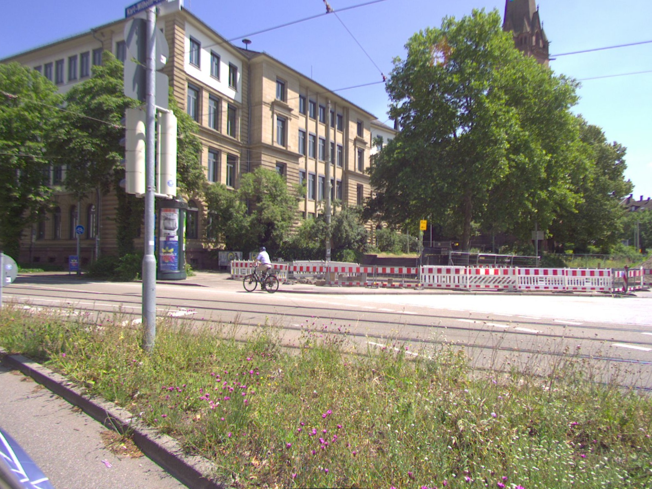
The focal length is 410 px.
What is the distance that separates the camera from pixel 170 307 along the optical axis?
37.8 feet

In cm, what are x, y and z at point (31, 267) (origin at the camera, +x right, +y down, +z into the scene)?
(-2185, 166, 3039)

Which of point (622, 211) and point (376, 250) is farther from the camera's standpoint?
point (376, 250)

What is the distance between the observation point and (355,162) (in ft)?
167

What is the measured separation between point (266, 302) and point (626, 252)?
75864 millimetres

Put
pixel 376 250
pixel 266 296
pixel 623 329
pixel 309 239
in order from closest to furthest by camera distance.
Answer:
pixel 623 329, pixel 266 296, pixel 309 239, pixel 376 250

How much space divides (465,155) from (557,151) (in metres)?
7.50

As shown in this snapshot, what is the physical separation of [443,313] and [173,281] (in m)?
17.0

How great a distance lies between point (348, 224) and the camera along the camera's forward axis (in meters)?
27.7

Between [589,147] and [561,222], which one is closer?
[589,147]

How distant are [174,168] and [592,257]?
237 ft

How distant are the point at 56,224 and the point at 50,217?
814 mm

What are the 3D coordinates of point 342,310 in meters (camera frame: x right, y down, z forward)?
(0.45, 1.75, 11.07)

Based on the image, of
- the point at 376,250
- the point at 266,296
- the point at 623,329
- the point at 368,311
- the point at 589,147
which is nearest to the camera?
the point at 623,329

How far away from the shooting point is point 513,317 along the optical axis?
32.4ft

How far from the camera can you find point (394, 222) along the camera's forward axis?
3887 cm

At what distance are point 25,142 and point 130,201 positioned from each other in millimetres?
12302

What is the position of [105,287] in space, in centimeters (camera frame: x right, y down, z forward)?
(-1039, 195, 1923)

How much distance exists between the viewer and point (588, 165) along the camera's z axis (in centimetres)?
3153

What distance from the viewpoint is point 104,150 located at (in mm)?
20917

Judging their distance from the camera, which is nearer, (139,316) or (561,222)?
(139,316)

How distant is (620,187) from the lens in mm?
35376

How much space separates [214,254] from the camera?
32256 mm
